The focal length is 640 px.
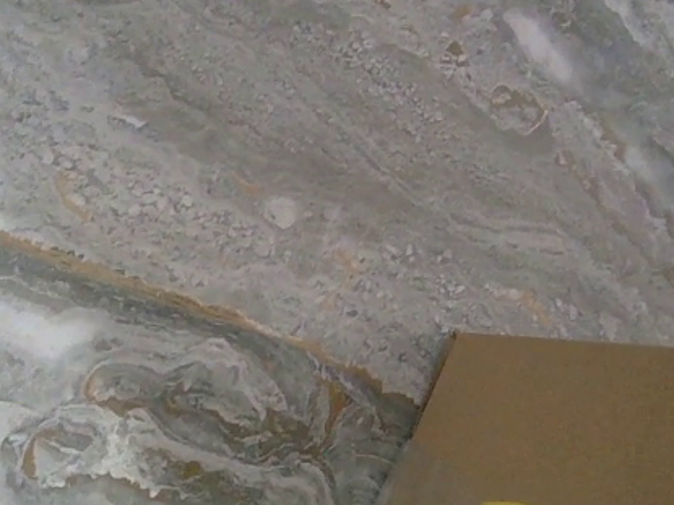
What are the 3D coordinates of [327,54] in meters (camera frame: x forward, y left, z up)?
(0.215, 0.003, 0.065)

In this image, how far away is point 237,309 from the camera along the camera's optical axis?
196 mm

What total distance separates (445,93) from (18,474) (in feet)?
0.60

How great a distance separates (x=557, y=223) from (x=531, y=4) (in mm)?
80

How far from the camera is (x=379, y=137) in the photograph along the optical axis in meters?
0.22

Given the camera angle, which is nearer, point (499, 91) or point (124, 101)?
point (124, 101)

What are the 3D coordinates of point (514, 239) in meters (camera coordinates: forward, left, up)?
(0.226, -0.061, 0.004)

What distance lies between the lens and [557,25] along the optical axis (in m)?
0.24

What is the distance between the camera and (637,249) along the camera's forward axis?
0.24 metres

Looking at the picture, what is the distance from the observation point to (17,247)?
18.0 centimetres

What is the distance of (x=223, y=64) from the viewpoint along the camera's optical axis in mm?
204

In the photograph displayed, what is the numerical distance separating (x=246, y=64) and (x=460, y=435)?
0.433 ft

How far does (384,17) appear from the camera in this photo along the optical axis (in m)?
0.22

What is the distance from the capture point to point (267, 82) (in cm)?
20.8

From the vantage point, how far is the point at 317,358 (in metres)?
0.20

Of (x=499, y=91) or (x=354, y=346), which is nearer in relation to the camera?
(x=354, y=346)

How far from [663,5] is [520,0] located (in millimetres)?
62

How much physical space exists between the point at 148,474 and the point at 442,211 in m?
0.13

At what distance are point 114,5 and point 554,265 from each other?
0.17 m

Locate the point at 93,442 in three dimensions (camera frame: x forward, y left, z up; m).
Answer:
(0.179, 0.071, -0.056)

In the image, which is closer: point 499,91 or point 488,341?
point 488,341
